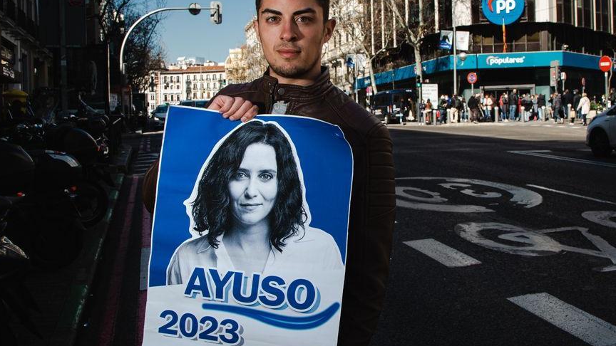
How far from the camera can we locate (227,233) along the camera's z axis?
5.82 feet

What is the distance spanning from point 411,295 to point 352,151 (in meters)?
3.49

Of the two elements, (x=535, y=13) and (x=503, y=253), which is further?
(x=535, y=13)

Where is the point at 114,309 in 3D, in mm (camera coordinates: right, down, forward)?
(-1382, 976, 5127)

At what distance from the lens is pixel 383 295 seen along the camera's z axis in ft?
6.03

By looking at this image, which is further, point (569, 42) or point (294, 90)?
point (569, 42)

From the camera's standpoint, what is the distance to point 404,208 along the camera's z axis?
28.7ft

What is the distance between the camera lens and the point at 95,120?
1190 cm

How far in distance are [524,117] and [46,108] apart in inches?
1355

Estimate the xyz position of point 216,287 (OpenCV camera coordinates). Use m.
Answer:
(-0.23, 0.28, 1.76)

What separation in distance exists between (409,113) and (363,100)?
14297mm

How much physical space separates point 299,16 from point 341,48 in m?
78.2

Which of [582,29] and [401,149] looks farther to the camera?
[582,29]

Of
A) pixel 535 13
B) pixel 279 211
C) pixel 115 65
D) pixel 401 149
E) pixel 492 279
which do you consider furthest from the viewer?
pixel 535 13

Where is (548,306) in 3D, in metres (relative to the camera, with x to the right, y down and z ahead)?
(1.61, 0.90, 4.69)

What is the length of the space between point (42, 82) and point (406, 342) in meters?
48.0

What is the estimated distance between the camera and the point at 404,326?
4.39m

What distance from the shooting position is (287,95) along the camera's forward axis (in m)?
1.86

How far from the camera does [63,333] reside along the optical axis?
14.0ft

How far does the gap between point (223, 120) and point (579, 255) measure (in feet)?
16.7

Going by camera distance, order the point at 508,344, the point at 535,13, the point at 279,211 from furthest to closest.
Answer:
the point at 535,13 > the point at 508,344 > the point at 279,211

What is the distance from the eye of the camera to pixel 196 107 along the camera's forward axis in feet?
6.06

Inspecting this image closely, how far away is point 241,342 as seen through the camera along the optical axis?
5.71ft
